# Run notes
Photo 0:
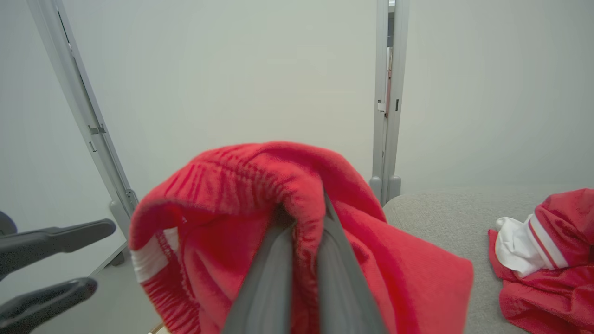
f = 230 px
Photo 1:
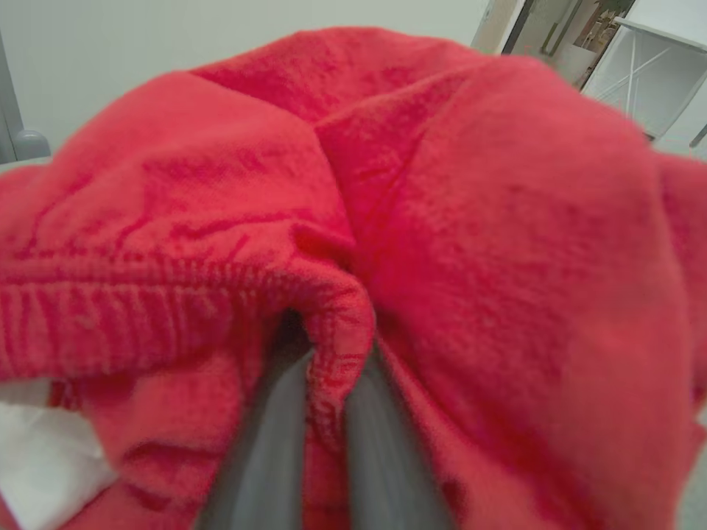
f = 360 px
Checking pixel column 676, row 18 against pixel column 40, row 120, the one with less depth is pixel column 40, row 120.
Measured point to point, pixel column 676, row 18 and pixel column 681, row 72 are 0.339 m apart.
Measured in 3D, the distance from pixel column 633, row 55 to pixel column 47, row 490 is 3.675 m.
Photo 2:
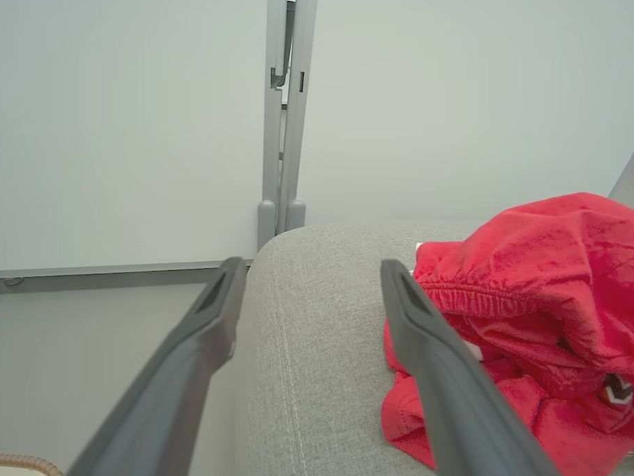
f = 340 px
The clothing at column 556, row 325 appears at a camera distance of 0.186 m.
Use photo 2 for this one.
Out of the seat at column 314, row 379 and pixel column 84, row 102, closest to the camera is the seat at column 314, row 379.
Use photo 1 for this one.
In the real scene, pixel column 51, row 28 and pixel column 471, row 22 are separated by 0.845 m, point to point.
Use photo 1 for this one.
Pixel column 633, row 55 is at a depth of 2.698 m.
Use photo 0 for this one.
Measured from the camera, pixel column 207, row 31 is 0.668 m away.
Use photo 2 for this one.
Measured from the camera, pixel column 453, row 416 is 0.063 m away.
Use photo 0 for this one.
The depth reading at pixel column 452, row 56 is 0.634 m.
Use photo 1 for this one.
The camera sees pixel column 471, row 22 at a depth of 0.864 m.
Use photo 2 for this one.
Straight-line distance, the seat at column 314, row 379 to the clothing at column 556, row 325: 0.164 m.
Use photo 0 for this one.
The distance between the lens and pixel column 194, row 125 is 0.786 m.
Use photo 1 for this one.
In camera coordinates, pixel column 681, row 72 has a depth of 2.471 m.
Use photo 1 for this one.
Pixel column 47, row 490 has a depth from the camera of 0.078 m.
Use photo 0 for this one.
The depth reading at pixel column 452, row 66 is 0.644 m.
